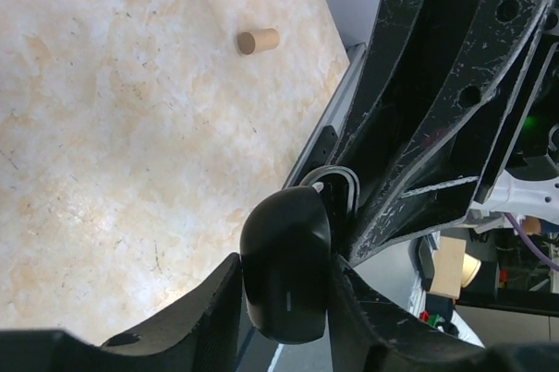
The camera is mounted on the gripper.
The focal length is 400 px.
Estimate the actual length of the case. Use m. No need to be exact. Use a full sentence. The maximum extent of the case is roughly 0.06 m.
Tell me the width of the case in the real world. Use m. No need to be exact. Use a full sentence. The width across the case works out to 0.03 m.
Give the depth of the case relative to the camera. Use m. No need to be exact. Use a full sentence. The distance between the camera and the case comes out to 0.13 m.
